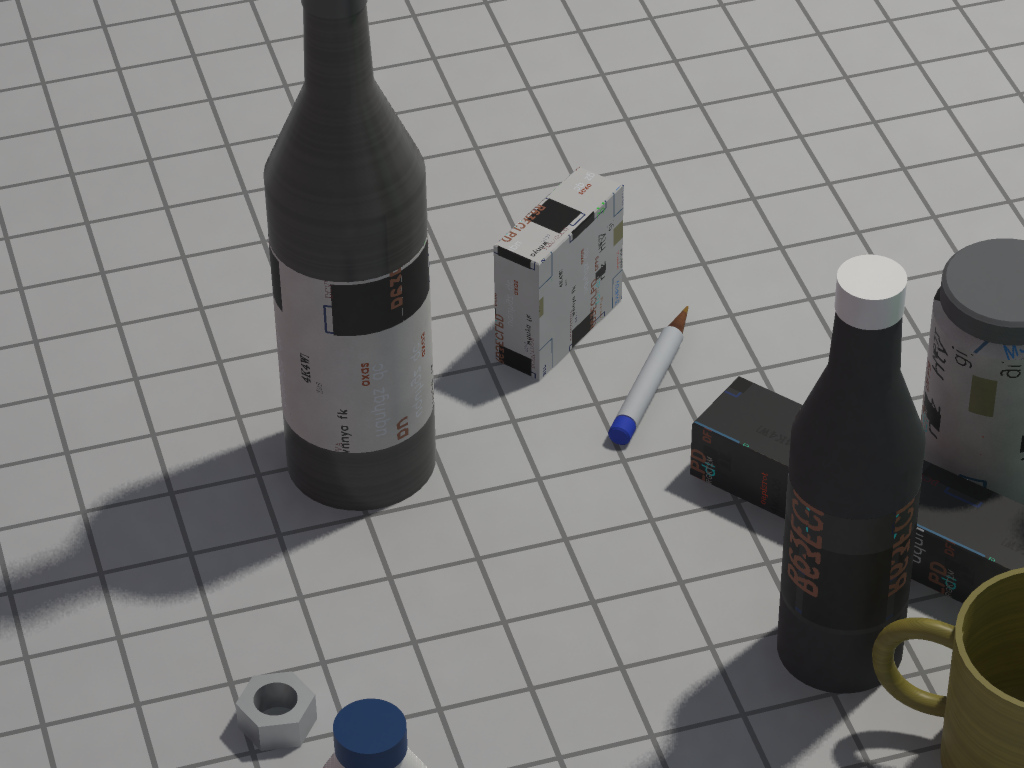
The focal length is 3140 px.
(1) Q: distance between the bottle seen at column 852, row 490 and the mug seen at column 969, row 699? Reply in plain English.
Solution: ~0.11 m
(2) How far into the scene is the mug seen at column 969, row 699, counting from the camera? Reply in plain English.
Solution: I'd estimate 1.39 m.
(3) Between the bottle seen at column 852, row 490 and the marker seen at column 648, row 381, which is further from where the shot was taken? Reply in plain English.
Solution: The marker sits farther back.
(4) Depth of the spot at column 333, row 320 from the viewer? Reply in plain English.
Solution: About 1.49 m from the camera.
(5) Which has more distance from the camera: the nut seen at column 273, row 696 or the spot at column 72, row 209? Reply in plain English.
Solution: The more distant is the spot at column 72, row 209.
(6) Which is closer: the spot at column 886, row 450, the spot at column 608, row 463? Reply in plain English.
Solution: The spot at column 886, row 450, by the look of it.
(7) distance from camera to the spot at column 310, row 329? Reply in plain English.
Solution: 1.49 m, roughly.
